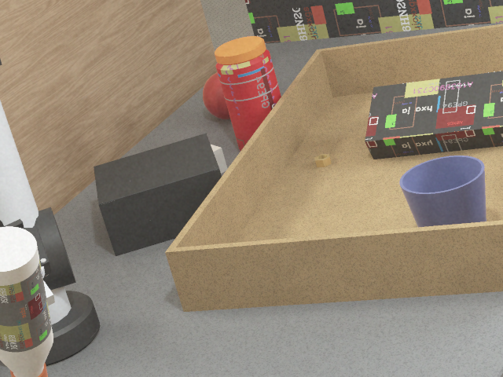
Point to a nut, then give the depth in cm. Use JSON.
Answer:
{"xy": [322, 160], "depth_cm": 182.4}

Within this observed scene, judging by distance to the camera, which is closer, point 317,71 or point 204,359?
point 204,359

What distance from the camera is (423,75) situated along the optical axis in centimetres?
199.6

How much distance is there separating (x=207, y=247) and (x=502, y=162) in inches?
15.80

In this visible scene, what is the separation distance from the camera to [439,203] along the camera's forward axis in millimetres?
1470

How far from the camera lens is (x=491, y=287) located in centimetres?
142.9

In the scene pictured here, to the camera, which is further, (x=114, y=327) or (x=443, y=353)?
(x=114, y=327)

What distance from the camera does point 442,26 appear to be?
7.424ft

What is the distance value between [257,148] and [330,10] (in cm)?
62.4

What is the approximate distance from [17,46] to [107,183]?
32.9 cm

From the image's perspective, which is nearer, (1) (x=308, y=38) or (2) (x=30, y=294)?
(2) (x=30, y=294)

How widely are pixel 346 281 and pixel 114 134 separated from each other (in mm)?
796

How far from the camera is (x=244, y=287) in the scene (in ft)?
5.00

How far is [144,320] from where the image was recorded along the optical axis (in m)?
1.57

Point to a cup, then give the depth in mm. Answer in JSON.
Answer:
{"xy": [447, 202], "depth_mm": 1468}

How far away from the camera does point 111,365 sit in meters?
1.50

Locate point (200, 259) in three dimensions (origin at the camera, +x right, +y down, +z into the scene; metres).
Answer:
(-0.055, 0.076, 1.526)

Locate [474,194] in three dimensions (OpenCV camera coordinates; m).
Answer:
(0.231, 0.006, 1.476)

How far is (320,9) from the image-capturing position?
92.42 inches
